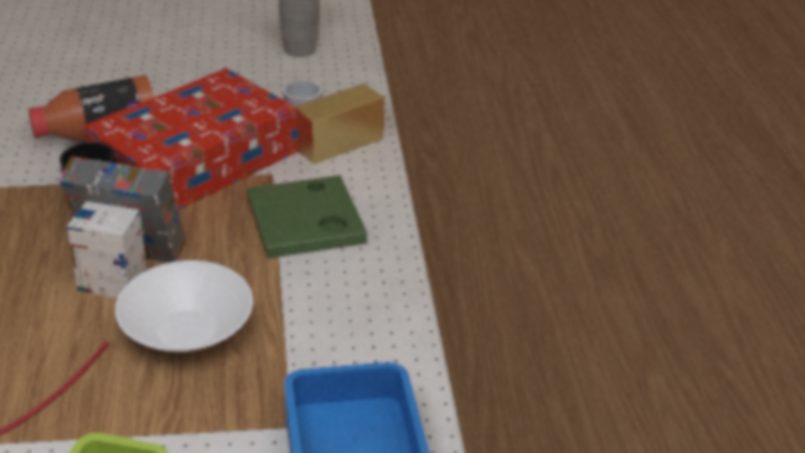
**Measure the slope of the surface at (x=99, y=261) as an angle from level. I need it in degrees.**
90

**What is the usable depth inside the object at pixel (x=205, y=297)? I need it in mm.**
26

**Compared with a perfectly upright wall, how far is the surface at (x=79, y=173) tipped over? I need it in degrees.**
74

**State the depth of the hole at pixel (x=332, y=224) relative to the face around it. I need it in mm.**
7

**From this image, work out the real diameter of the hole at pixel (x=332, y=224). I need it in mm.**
25

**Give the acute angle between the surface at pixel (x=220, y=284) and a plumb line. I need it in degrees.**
45

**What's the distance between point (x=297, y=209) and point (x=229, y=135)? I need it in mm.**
96

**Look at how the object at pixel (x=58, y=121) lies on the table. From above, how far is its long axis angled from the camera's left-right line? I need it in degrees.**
25

